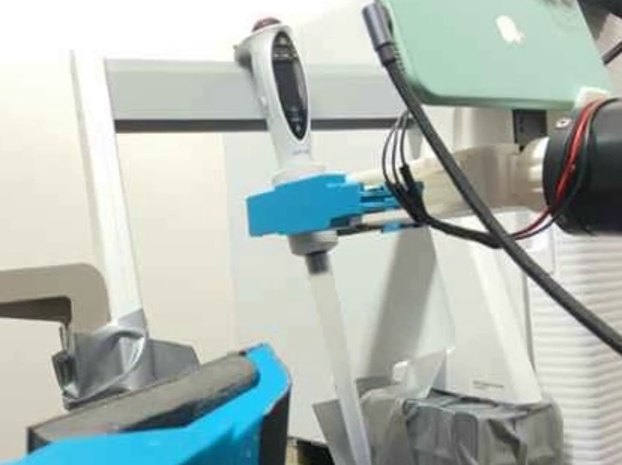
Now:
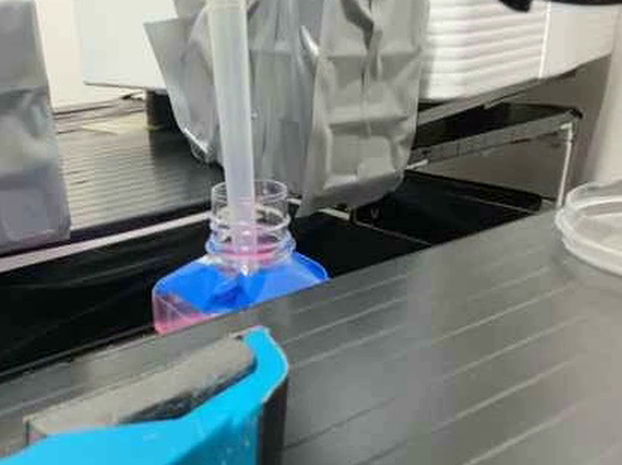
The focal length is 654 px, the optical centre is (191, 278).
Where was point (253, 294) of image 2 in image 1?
out of view
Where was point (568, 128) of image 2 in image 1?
out of view
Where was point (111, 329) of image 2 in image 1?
out of view
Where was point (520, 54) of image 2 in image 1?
out of view
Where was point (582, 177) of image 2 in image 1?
out of view
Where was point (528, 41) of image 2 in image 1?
out of view
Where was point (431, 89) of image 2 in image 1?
out of view
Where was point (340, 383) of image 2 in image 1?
out of view
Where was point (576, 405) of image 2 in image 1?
out of view
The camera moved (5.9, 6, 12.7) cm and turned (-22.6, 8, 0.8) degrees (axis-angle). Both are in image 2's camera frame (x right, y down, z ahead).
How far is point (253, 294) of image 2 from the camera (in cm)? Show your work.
Same point in image 1: out of view, so can't triangulate
Depth ≈ 26.8 cm
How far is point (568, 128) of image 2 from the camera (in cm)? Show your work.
Same point in image 1: out of view, so can't triangulate
Depth ≈ 58.1 cm
